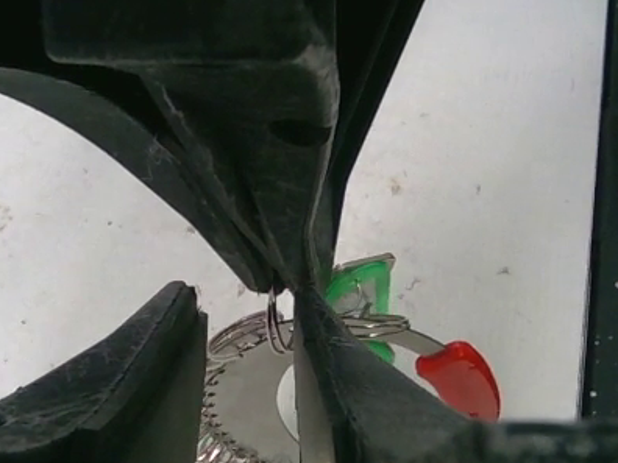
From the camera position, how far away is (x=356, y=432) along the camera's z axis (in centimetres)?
7.1

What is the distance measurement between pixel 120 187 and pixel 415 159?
16.2 cm

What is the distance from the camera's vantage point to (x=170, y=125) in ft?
0.312

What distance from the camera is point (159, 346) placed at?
4.00 inches

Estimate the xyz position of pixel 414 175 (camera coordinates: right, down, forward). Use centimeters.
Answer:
(5.5, -3.0, 36.5)

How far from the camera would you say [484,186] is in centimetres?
36.0

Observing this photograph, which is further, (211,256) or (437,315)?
(211,256)

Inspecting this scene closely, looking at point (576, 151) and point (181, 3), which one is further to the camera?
point (576, 151)

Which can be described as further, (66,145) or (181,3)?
(66,145)

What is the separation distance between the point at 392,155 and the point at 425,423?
307mm

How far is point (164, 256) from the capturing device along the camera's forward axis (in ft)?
1.120

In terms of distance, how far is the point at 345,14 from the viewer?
0.401ft

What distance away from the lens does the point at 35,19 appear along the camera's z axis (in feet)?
0.236

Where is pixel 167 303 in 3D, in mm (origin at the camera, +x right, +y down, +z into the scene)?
(-26, 13, 124)

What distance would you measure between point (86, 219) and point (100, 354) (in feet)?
0.898

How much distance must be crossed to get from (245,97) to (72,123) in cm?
3.6

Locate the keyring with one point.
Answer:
(248,423)

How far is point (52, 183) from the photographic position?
0.371 metres
